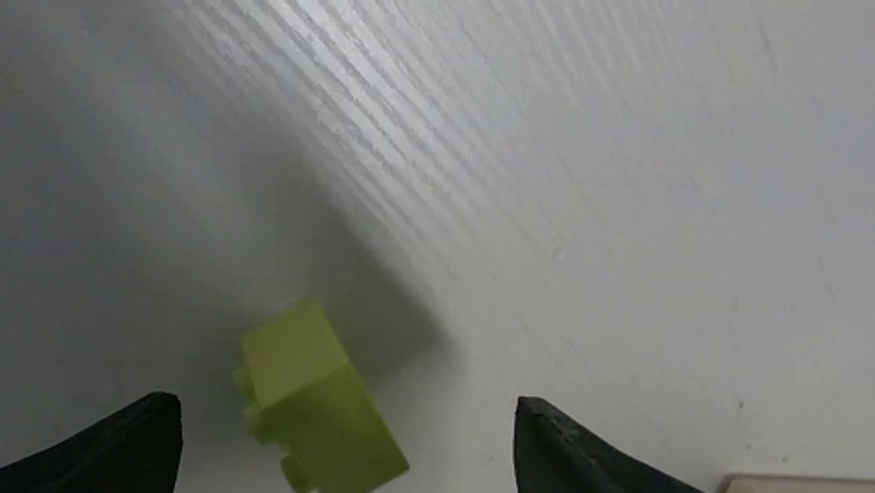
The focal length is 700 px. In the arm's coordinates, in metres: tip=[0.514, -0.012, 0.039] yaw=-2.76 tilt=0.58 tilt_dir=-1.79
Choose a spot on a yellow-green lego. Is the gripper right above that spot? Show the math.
Yellow-green lego: pixel (304, 392)
Spot straight below the gripper: (343, 410)
Gap right in the image ≈ -0.011 m
Gap up in the image ≈ 0.011 m
Image right, in the arm's axes = (cos(yaw), sin(yaw)) = (cos(-2.76), sin(-2.76)) = (-0.928, -0.372)
Image up, in the arm's axes = (-sin(yaw), cos(yaw)) = (0.372, -0.928)
Move = gap right × image right + gap up × image up = -0.011 × (-0.928, -0.372) + 0.011 × (0.372, -0.928) = (0.014, -0.006) m
Goal = tip + move = (0.514, -0.012) + (0.014, -0.006) = (0.528, -0.018) m
Length of the move = √(0.014² + (-0.006)²) = 0.015 m
Lined up (within 0.02 m)? 0.015 < 0.02, so yes
